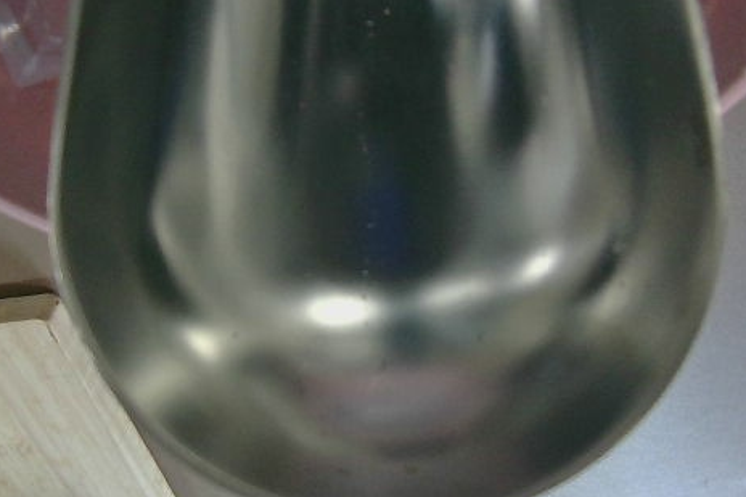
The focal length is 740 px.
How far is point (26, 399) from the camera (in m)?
0.313
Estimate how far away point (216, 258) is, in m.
0.126
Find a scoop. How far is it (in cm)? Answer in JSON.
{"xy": [386, 192], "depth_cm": 12.6}
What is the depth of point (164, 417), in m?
0.127
